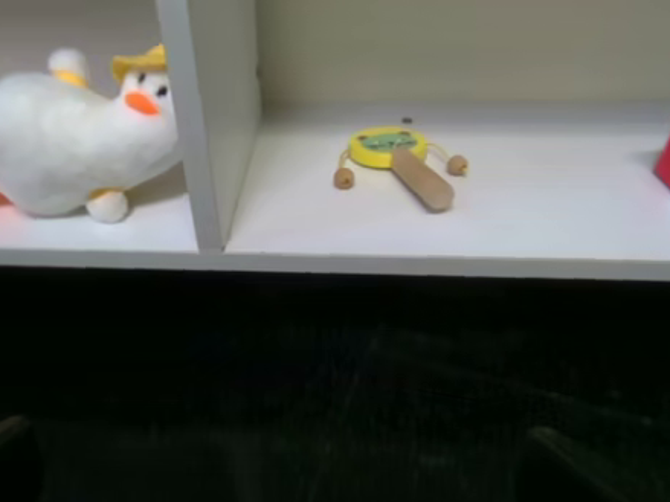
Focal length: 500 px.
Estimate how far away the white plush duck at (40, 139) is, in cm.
25.2
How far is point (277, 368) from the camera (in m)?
0.29
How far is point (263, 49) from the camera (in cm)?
34.8
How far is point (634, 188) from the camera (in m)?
0.28
